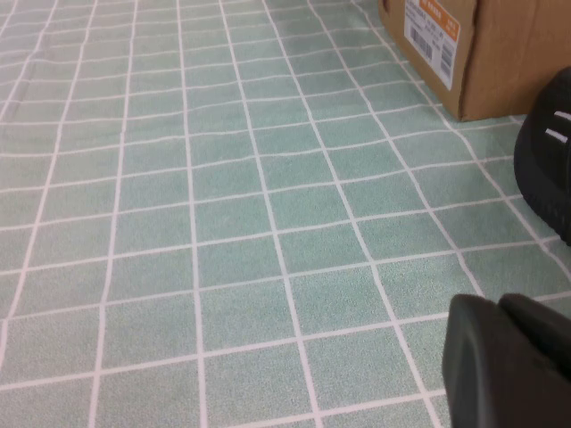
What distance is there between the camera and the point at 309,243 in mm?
315

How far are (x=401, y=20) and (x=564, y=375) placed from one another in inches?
18.43

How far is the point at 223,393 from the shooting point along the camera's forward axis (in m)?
0.246

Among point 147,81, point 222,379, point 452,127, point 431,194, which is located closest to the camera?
point 222,379

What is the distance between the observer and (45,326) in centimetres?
28.1

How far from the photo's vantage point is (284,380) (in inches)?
9.80

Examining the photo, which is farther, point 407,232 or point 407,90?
point 407,90

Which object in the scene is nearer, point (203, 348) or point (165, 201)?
point (203, 348)

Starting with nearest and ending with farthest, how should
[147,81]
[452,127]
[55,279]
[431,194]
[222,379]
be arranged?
[222,379]
[55,279]
[431,194]
[452,127]
[147,81]

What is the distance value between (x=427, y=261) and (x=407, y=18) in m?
0.271

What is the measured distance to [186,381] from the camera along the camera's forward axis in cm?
25.2

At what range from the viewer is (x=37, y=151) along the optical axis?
408 mm

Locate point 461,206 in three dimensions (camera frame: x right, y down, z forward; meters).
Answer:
(0.110, -0.009, 0.331)

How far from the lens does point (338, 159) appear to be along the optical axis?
377 mm

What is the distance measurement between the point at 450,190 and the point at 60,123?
0.305 m

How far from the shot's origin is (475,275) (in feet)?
0.949

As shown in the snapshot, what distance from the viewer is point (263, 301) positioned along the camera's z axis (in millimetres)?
285

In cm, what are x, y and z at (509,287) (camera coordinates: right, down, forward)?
(11.8, 3.4, 28.1)

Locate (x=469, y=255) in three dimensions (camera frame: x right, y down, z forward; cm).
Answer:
(10.4, 1.9, 30.0)

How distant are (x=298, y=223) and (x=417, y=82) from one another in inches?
7.77

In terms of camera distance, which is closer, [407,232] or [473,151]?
[407,232]

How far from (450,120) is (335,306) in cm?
19.9

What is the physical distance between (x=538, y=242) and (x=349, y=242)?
0.344 ft
